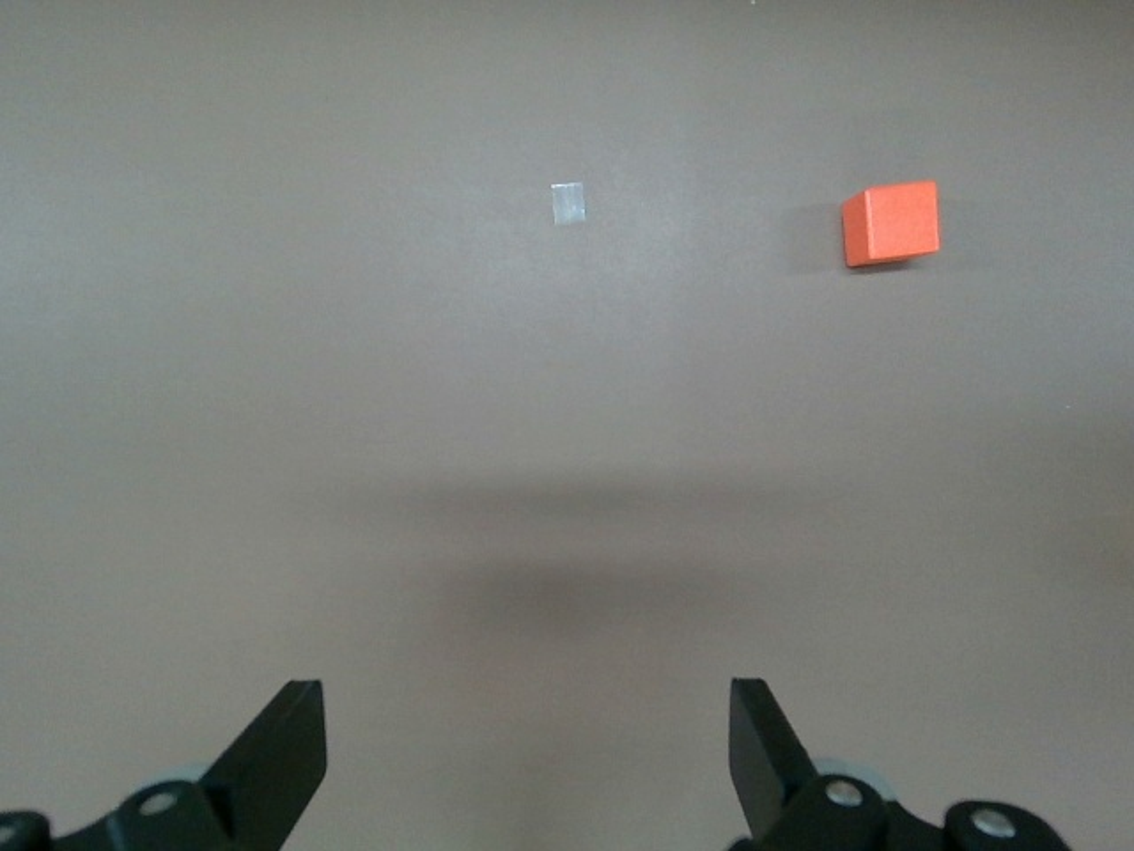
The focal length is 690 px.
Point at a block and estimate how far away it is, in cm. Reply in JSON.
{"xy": [892, 226], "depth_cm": 48.3}
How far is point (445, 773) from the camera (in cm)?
60.0
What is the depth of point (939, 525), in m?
0.553
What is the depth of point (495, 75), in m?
0.520
